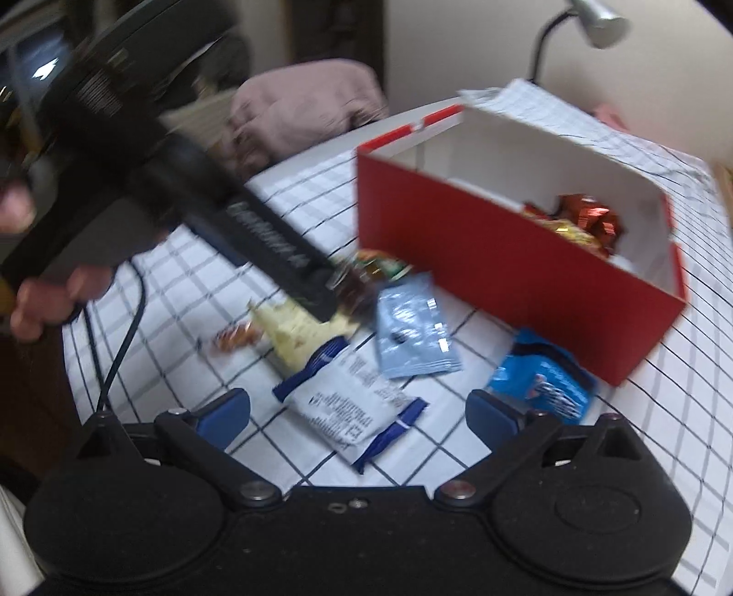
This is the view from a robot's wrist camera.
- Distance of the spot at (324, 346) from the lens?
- It's roughly 0.226 metres from the lens.
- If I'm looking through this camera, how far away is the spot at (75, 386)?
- Looks like 0.238 metres.
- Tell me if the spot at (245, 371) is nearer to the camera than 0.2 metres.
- No.
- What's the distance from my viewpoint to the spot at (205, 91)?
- Somewhere near 1.495 metres.
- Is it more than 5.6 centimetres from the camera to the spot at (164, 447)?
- Yes.
